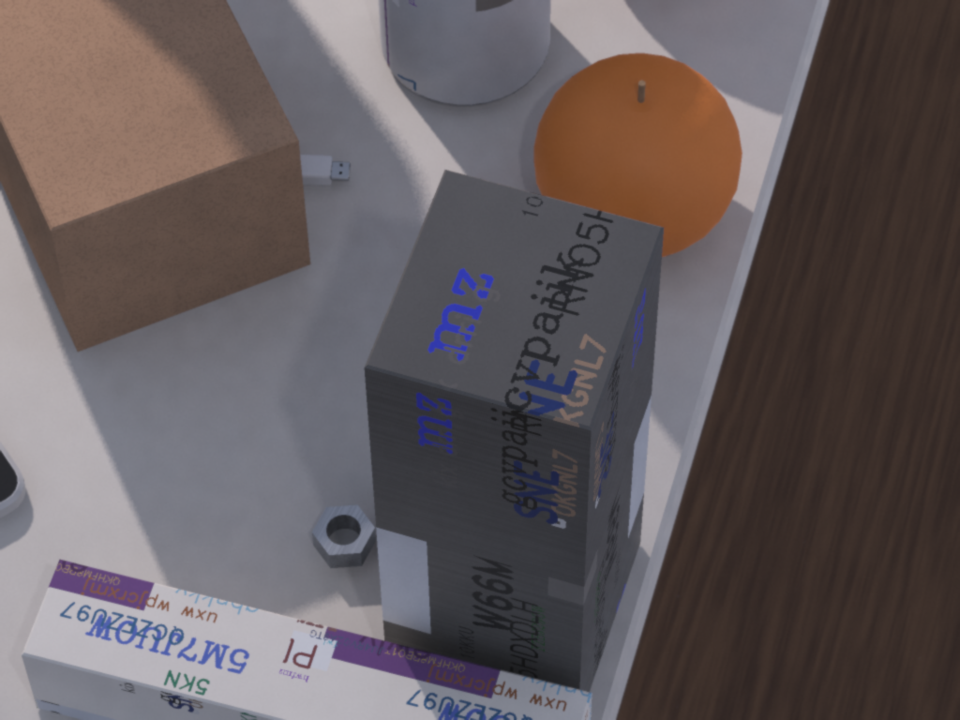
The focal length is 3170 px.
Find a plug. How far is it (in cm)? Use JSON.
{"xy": [323, 170], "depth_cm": 119.9}
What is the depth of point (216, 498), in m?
1.132
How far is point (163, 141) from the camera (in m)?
1.115
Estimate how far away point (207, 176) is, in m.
1.110
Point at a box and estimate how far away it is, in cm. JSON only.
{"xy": [513, 428], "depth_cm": 92.8}
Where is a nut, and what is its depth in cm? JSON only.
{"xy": [339, 521], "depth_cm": 112.1}
